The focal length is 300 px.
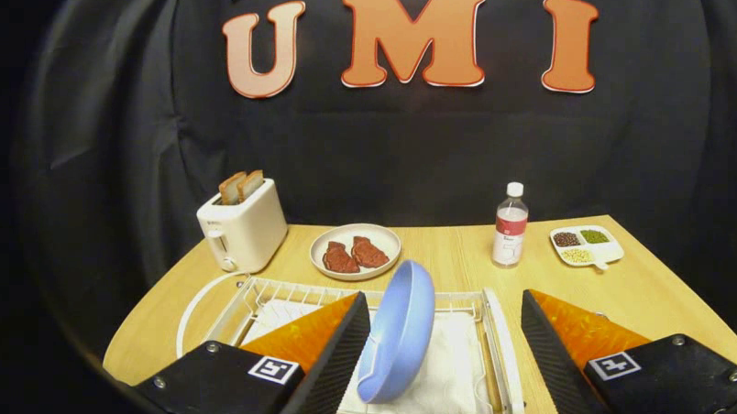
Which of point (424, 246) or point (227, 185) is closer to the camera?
point (227, 185)

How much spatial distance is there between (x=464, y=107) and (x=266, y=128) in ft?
1.745

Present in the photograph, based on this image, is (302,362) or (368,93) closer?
(302,362)

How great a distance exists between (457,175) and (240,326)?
612 mm

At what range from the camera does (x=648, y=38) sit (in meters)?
0.396

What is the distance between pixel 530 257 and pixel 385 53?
61.6 cm

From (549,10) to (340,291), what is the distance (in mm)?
815

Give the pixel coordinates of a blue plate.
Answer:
(401, 332)

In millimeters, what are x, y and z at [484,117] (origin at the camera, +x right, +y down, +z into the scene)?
(266, -240, 634)

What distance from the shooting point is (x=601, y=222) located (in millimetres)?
599

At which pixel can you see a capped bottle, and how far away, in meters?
(510,224), 0.471 meters

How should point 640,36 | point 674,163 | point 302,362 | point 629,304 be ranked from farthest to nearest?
point 674,163 → point 640,36 → point 629,304 → point 302,362

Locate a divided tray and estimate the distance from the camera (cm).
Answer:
(586, 245), 50.0 cm

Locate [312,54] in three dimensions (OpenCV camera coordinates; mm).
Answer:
(-165, -425, 658)

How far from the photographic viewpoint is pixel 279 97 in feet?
2.399

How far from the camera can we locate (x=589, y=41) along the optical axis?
0.470 meters

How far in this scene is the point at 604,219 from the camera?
61.2 cm

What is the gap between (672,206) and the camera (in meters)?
0.564

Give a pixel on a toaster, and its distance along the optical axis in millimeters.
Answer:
(244, 226), 526 millimeters

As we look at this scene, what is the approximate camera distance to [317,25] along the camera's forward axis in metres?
0.619

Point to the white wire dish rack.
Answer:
(500, 354)

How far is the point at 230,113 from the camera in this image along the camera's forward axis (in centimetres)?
78.8

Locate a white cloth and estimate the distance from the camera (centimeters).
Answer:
[453,373], 31.5 centimeters
